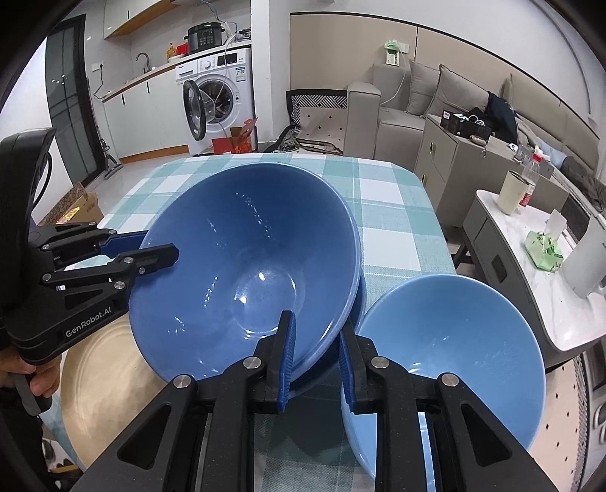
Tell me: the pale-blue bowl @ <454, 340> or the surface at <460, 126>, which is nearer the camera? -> pale-blue bowl @ <454, 340>
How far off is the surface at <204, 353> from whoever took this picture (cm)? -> 15.3
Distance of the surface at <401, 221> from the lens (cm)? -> 34.4
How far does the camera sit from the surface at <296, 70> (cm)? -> 150.0
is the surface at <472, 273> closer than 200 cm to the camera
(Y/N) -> Y
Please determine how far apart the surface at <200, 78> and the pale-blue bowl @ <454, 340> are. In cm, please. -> 190.4
